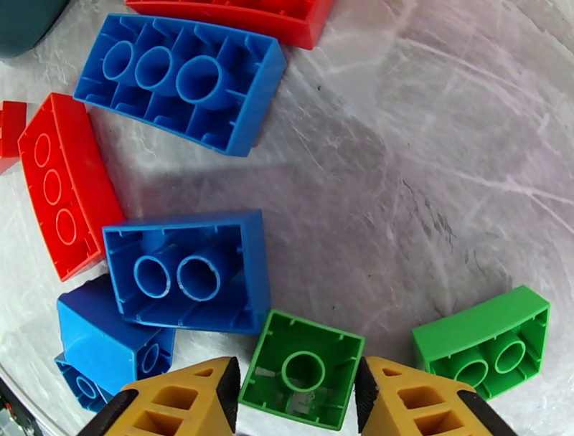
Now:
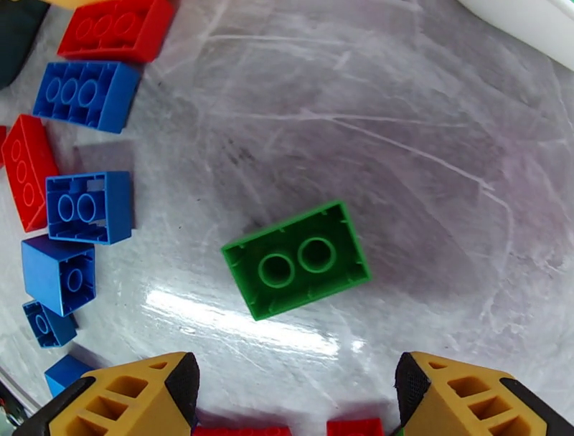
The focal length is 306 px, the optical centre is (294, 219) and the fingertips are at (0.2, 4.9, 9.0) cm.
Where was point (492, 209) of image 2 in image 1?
out of view
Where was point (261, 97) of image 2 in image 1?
[469, 150]
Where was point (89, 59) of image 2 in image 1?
[200, 20]
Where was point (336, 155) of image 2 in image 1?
[528, 236]
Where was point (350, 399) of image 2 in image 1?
out of view
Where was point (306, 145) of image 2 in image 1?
[505, 222]
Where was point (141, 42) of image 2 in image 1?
[314, 15]
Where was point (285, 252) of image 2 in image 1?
[485, 357]
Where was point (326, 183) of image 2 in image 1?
[512, 268]
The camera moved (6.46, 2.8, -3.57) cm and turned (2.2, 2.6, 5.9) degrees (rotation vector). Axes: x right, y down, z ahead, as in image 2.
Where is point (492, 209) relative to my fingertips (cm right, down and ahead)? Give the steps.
In image 1: out of view, so can't triangulate
Depth ≈ 12.3 cm
Right of the camera ≈ 9.6 cm
Down from the camera ≈ -0.5 cm
From the fingertips = (right, down, depth) − fingertips = (9.6, -0.5, 12.3) − (0.2, 4.9, 9.0) = (9.4, -5.4, 3.3) cm
If I closed now, would that point be between the fingertips? no
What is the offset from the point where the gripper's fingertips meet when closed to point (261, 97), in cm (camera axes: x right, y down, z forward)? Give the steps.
In image 1: (469, 150)
Lens distortion: too large to triangulate
Depth ≈ 12.3 cm
Right of the camera ≈ -1.4 cm
Down from the camera ≈ -5.2 cm
From the fingertips = (right, down, depth) − fingertips = (-1.4, -5.2, 12.3) − (0.2, 4.9, 9.0) = (-1.6, -10.1, 3.3) cm
If I closed now, would that point be between the fingertips? no
